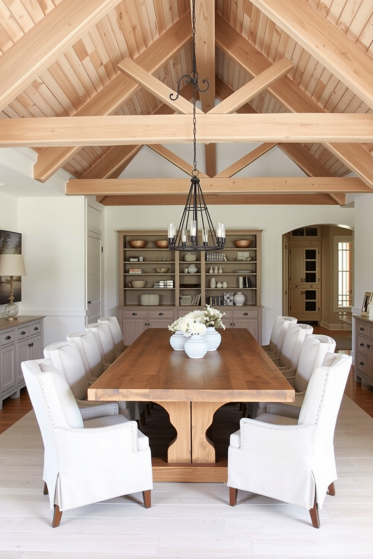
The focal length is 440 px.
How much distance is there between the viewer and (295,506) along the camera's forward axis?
8.98 ft

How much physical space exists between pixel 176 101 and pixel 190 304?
3.97 metres

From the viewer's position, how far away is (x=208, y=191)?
5891mm

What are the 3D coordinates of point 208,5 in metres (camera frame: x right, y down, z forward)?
(0.19, -2.42, 3.90)

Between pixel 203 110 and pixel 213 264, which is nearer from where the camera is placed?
pixel 203 110

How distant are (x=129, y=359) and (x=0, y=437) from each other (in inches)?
55.4

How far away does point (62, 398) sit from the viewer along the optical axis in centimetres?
249

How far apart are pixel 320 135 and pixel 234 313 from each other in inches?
154

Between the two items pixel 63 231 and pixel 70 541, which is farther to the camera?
pixel 63 231

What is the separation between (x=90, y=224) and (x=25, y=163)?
83.4 inches

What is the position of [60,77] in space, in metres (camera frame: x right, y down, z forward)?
(-1.21, -1.93, 4.23)

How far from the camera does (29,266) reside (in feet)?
21.2

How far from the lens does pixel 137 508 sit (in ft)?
8.85

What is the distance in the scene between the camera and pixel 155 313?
732 centimetres

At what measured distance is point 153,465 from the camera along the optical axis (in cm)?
301

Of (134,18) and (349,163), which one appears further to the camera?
(349,163)

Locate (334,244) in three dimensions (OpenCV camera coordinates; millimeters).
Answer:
(3651, -856, 10906)

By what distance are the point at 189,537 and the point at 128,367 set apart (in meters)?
1.21

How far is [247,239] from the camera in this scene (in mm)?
7730

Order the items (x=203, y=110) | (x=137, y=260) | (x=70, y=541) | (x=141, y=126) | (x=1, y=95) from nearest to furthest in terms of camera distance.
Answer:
1. (x=70, y=541)
2. (x=1, y=95)
3. (x=141, y=126)
4. (x=203, y=110)
5. (x=137, y=260)

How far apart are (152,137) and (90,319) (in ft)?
12.2

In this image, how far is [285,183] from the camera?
5.90 m

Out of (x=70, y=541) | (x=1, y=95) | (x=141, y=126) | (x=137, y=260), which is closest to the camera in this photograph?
(x=70, y=541)
